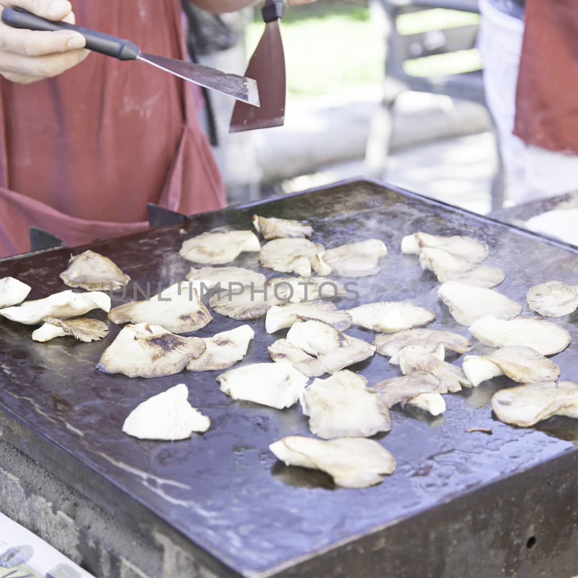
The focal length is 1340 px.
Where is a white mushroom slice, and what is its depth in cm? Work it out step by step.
Location: (338, 458)
Opposite edges: (269, 446), (394, 468)
Apparent size = √((394 - 269)² + (468 - 446)²) = 127 px
Real size ≈ 8.6 cm
Distance = focal length · real size / apparent size = 1340 · 8.6 / 127 = 90.7 cm
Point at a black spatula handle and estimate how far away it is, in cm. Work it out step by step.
Location: (88, 34)
Opposite edges: (3, 11), (137, 53)
Apparent size = √((137 - 3)² + (53 - 11)²) = 140 px
Real size ≈ 11.9 cm
Distance = focal length · real size / apparent size = 1340 · 11.9 / 140 = 113.9 cm
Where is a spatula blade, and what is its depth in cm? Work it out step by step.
Location: (208, 78)
Opposite edges: (139, 54), (258, 95)
Apparent size = √((258 - 139)² + (95 - 54)²) = 126 px
Real size ≈ 11.1 cm
Distance = focal length · real size / apparent size = 1340 · 11.1 / 126 = 118.0 cm
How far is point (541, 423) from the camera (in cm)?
95.9
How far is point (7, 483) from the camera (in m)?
1.015
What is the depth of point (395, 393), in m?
0.990
